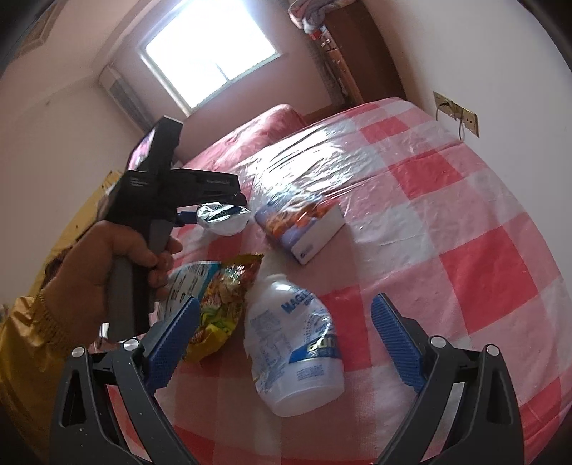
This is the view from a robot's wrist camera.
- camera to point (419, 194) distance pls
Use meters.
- Roughly 0.157 m from the viewpoint.
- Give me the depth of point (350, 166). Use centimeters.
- 22.8 cm or so.
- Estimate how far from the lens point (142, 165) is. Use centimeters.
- Point (142, 165) sits about 14.0 cm away.
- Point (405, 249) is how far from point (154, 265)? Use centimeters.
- My estimate is 19.2 cm.
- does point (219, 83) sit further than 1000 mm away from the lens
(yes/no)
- yes
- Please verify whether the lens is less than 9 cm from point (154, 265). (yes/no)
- no
